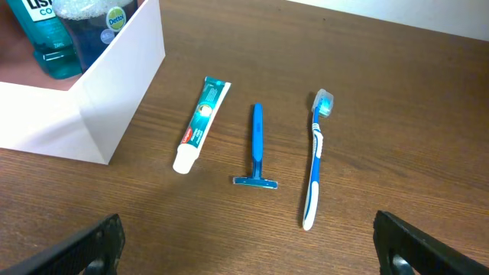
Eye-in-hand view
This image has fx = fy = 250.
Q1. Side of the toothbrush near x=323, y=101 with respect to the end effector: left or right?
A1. right

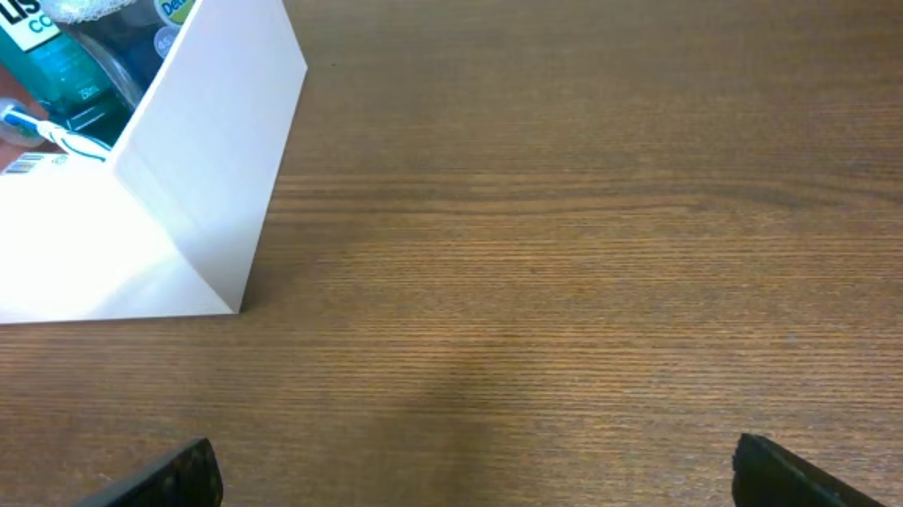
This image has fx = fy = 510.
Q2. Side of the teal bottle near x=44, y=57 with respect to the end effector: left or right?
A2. left

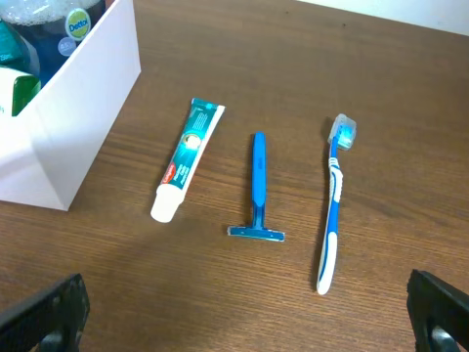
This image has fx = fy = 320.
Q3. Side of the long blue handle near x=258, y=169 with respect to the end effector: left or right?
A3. right

